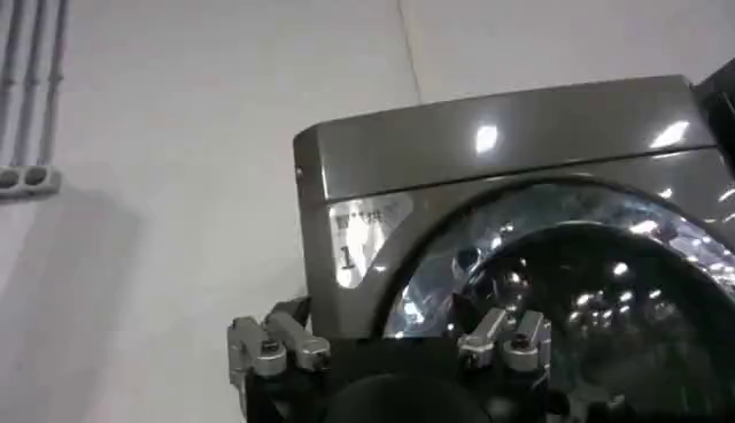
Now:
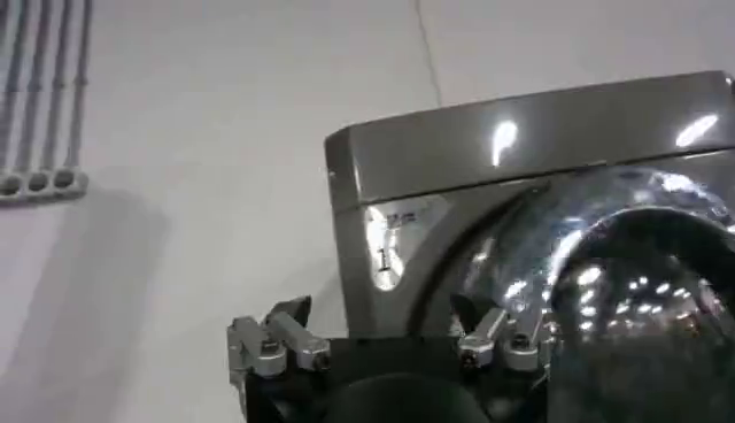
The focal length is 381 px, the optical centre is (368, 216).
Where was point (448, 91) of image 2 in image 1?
[427, 90]
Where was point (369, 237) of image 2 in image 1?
[333, 235]
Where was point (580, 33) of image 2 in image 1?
[561, 37]
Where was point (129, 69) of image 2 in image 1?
[106, 65]
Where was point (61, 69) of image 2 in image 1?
[34, 64]
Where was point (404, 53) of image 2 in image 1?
[387, 54]
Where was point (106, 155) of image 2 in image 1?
[81, 153]
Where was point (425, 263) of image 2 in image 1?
[390, 262]
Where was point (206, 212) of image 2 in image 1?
[183, 211]
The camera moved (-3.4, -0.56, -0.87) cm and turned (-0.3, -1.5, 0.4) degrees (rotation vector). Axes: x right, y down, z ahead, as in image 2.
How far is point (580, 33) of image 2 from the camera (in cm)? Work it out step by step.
Same point in image 1: (561, 37)
Lens distortion: small
Without the rotation = (561, 37) rotated by (0.3, 1.5, -0.4) degrees = (573, 31)
Parallax in x = 573 - 580 = -7 px, too small to triangulate
Depth by eye ~ 151.7 cm
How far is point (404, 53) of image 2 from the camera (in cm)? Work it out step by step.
Same point in image 1: (387, 54)
Lens distortion: small
Without the rotation = (387, 54) rotated by (0.3, 1.5, -0.4) degrees = (396, 51)
Parallax in x = 396 - 404 = -8 px, too small to triangulate
Depth by eye ~ 153.5 cm
